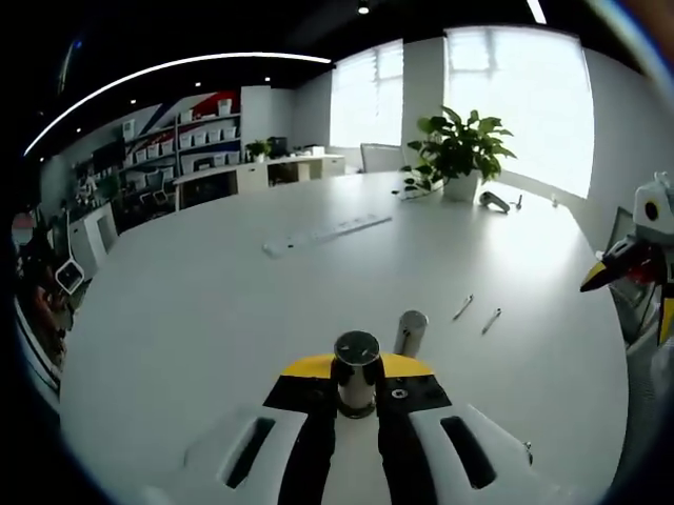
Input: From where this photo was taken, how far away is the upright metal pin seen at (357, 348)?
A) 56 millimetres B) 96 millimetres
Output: B
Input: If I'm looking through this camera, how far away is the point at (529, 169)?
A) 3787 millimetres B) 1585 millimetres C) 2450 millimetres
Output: B
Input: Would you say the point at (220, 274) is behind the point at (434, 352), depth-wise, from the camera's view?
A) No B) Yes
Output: B
